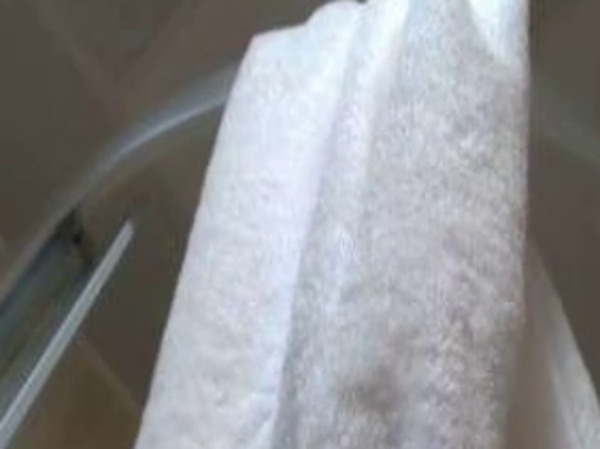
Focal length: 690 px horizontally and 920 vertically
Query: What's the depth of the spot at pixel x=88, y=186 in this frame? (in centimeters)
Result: I'd estimate 61.6 centimeters.
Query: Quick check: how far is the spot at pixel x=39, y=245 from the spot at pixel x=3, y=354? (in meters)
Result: Straight line: 0.148 meters.
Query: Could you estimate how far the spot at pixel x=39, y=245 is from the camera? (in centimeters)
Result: About 59.7 centimeters from the camera.
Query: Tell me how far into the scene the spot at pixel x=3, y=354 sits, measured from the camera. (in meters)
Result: Roughly 0.459 meters.
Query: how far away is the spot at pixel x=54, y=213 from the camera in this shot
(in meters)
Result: Somewhere near 0.624 meters.
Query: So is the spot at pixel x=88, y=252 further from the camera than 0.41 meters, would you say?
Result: yes
